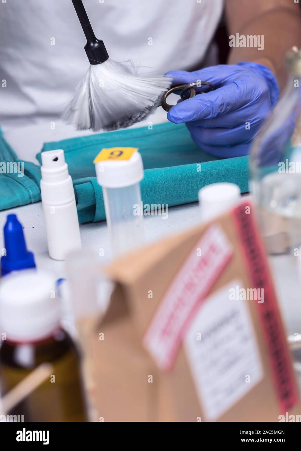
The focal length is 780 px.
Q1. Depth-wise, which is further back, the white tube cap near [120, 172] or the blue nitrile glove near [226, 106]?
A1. blue nitrile glove

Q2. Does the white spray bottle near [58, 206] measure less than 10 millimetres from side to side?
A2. nope

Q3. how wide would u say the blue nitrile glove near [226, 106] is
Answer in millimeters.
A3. 102

